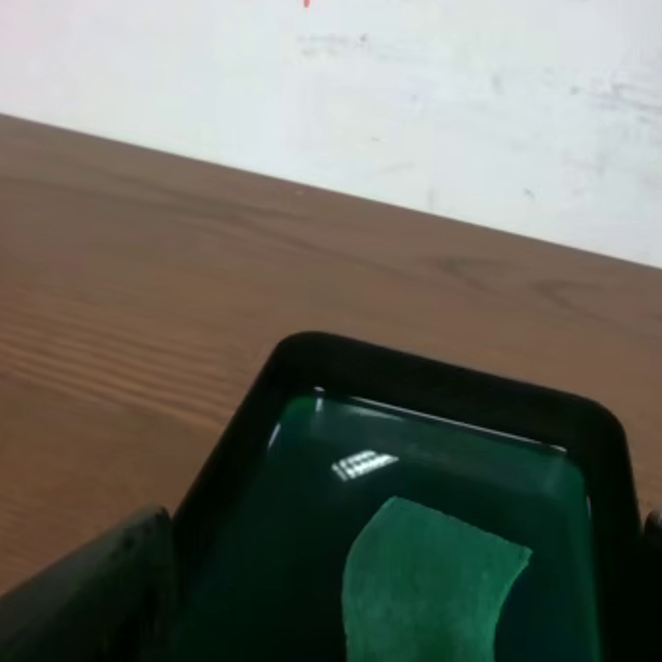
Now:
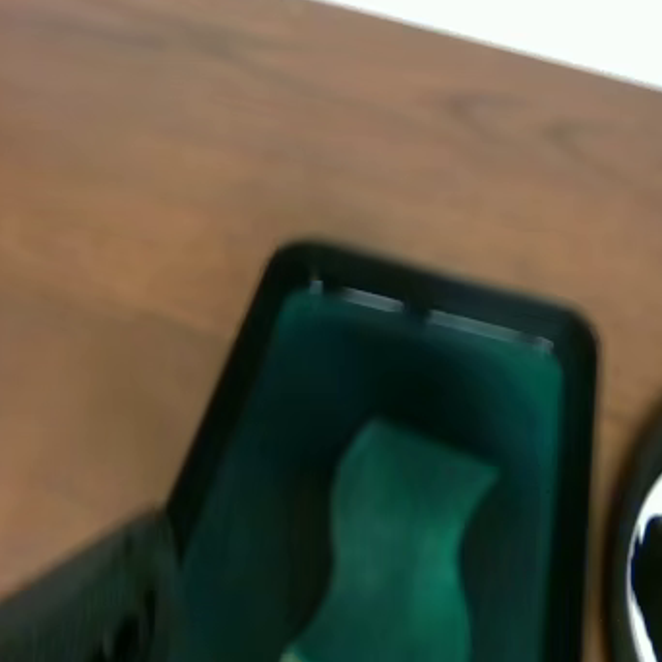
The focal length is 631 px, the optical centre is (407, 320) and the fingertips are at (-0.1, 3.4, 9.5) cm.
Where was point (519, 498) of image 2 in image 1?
[554, 603]
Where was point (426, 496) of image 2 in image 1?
[457, 573]
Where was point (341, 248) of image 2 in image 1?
[344, 339]
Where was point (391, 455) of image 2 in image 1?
[414, 526]
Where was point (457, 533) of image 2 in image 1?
[494, 617]
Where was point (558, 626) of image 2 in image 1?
out of view
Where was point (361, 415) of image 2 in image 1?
[373, 503]
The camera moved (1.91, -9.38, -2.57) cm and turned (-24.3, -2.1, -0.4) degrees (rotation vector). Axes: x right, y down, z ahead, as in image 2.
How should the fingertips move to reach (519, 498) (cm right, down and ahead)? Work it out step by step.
In image 1: (554, 603)
Lens distortion: small
With the camera's turn undone = (554, 603) rotated by (24.3, 2.1, 0.4) degrees = (564, 320)
Parallax in y = 320 − 498 = -178 px
Pixels from centre = 320 − 320 = 0 px
Depth = (focal length × move down − pixels from centre × move ahead) / parallax = (631 × (-9.38) − 0 × (-2.57)) / (-178) = (-5918.78 − 0) / (-178) = -5918.78 / (-178) = 33.3 cm
Right of the camera = (x − centre x) × depth / focal length = (519 − 407) × 33.3 / 631 = 5.9 cm
Down from the camera = (y − centre y) × depth / focal length = (498 − 320) × 33.3 / 631 = 9.4 cm
From the fingertips = (right, down, depth) − fingertips = (5.9, 9.4, 33.3) − (-0.1, 3.4, 9.5) = (6.0, 6.0, 23.8) cm
Between the fingers? no
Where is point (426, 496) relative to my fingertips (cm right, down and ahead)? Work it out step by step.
In image 1: (457, 573)
Lens distortion: small
With the camera's turn undone = (457, 573) rotated by (24.3, 2.1, 0.4) degrees = (476, 294)
Parallax in y = 294 − 496 = -202 px
Pixels from centre = 294 − 320 = -26 px
Depth = (focal length × move down − pixels from centre × move ahead) / parallax = (631 × (-9.38) − (-26) × (-2.57)) / (-202) = (-5918.78 − 66.82) / (-202) = -5985.6 / (-202) = 29.6 cm
Right of the camera = (x − centre x) × depth / focal length = (426 − 407) × 29.6 / 631 = 0.9 cm
Down from the camera = (y − centre y) × depth / focal length = (496 − 320) × 29.6 / 631 = 8.3 cm
From the fingertips = (right, down, depth) − fingertips = (0.9, 8.3, 29.6) − (-0.1, 3.4, 9.5) = (1.0, 4.9, 20.1) cm
Between the fingers? no
